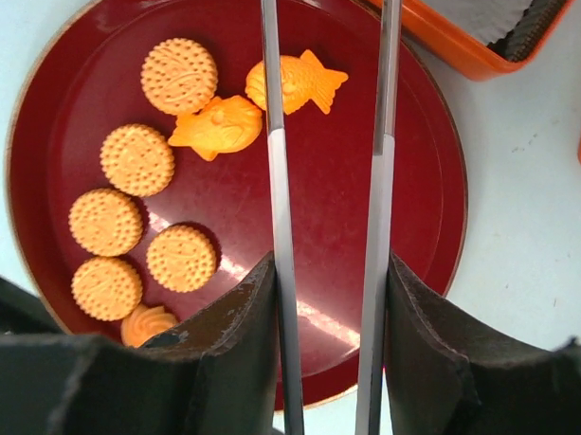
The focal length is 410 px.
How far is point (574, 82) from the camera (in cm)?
27.0
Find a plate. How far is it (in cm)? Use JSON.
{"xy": [83, 99], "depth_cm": 27.1}
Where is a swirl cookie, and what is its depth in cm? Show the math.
Pixel: (178, 71)
Opposite edges: (141, 76), (217, 76)
Size in pixels = 217 - 141 = 76 px
True size ~ 4.9 cm
Distance = focal length * true size / size in pixels = 410 * 4.9 / 76 = 26.4 cm
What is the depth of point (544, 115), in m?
0.275
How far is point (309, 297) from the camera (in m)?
0.301
